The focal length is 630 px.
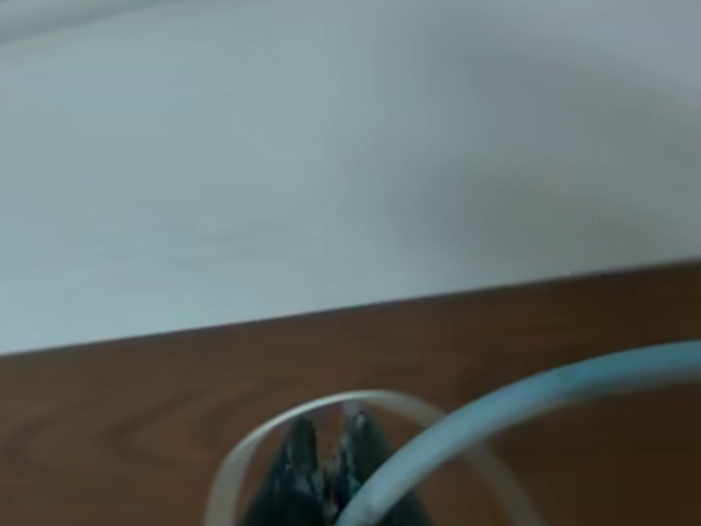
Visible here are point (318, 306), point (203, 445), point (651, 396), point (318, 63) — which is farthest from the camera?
point (318, 306)

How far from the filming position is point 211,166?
1.456 ft

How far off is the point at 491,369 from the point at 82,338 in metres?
0.408

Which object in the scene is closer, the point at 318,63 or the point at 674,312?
the point at 318,63

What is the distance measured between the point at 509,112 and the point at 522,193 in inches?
3.41

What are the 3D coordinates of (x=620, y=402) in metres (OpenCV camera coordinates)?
(0.217, 0.112, 0.524)

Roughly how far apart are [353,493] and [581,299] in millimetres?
542

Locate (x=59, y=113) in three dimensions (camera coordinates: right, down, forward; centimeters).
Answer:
(-19.1, -9.8, 40.0)

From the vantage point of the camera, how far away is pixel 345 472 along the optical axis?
0.083 m

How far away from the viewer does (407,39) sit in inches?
14.48

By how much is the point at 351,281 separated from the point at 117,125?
0.252 meters

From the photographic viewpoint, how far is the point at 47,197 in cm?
46.3

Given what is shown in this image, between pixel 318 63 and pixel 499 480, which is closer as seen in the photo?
pixel 318 63

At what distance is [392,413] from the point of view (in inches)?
21.75

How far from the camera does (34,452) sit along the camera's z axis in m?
0.596

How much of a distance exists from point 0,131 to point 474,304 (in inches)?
16.36

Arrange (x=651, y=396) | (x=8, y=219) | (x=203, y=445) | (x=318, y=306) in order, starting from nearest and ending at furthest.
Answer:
(x=8, y=219) → (x=651, y=396) → (x=203, y=445) → (x=318, y=306)

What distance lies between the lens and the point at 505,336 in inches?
22.55

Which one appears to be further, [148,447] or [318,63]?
[148,447]

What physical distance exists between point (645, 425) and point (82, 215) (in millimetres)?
472

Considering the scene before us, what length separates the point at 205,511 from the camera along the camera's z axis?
0.537 m

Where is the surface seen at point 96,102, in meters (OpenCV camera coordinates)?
(-0.164, -0.103, 0.394)

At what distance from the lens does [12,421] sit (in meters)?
0.617
